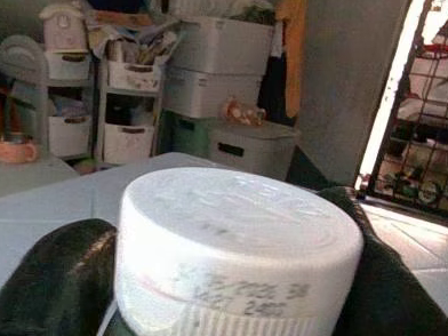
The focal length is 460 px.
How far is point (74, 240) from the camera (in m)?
0.079
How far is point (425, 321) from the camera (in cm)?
6.4
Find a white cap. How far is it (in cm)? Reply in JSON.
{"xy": [236, 263], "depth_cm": 6.1}
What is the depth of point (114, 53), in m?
1.403
